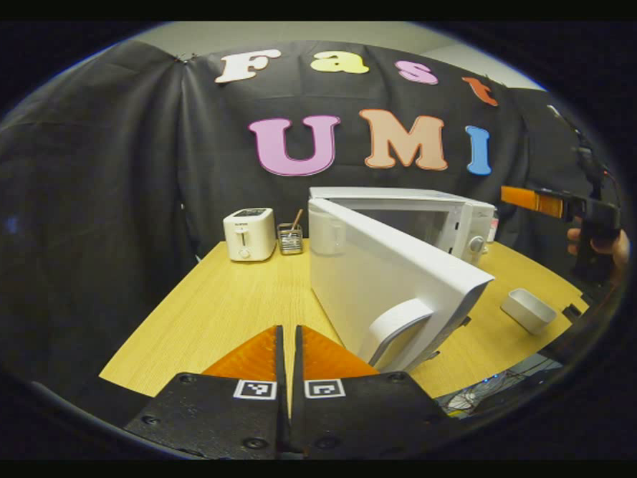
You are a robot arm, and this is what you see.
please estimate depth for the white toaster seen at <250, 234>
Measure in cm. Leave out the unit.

62.1

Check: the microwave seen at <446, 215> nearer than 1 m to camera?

Yes.

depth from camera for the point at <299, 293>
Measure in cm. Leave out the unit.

48.5

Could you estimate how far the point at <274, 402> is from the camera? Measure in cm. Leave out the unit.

6.0

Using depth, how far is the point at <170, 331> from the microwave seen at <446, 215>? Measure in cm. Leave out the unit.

62.0

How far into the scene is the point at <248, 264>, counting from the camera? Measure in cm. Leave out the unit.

63.5

